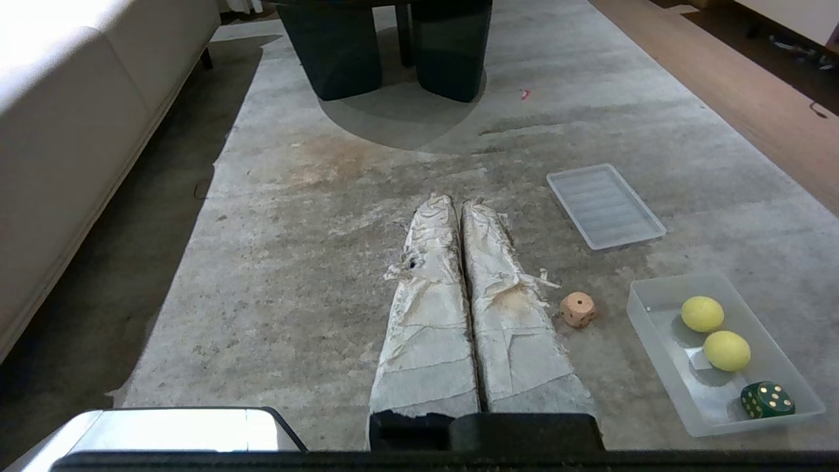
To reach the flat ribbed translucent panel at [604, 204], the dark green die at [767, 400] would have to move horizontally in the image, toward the left.
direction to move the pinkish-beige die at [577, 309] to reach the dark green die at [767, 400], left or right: right
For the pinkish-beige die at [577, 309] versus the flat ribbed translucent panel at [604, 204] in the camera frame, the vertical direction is down.
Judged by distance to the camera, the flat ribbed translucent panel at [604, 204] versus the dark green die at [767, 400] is farther.
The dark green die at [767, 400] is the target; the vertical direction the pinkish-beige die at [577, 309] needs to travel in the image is down.
